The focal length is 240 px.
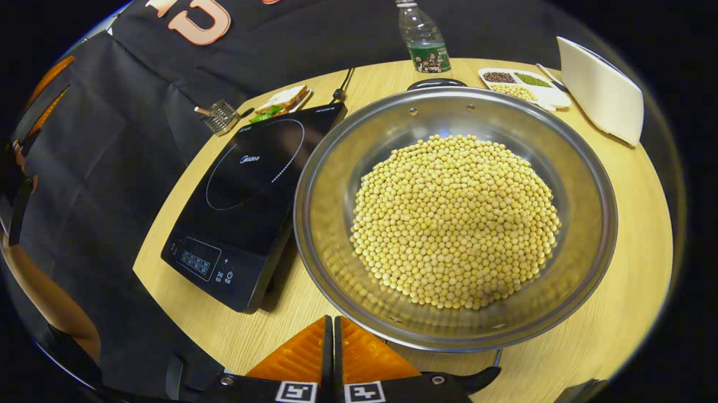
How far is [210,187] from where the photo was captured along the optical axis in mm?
304

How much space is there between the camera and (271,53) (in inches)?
23.03

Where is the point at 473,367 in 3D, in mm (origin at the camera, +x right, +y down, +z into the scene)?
(96, 142, 118)

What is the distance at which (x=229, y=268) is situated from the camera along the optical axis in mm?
200

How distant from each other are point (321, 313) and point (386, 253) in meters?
0.090

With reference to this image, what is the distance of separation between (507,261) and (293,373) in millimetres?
167

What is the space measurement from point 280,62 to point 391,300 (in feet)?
2.746

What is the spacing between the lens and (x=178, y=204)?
0.416 m

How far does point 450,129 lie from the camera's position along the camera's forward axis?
22.2cm

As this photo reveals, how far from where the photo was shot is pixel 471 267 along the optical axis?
15.8 centimetres

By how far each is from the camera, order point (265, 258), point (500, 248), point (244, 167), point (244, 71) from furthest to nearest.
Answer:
point (244, 71) > point (244, 167) > point (265, 258) > point (500, 248)

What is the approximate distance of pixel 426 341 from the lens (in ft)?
0.331

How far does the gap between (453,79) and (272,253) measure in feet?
1.224

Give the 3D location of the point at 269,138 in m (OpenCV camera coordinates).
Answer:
(-0.135, -0.114, 0.325)

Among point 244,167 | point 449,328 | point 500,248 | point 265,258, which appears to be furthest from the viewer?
point 244,167

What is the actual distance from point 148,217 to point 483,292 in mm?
1164

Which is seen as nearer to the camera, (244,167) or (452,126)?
(452,126)

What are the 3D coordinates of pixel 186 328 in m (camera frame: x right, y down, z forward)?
(-0.240, 0.201, 0.207)

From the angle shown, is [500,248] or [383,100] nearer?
[500,248]

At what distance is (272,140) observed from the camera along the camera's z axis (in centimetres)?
31.8

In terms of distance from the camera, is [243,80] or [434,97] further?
[243,80]

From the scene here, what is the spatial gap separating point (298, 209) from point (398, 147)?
130mm

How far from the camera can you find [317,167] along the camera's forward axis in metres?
0.207
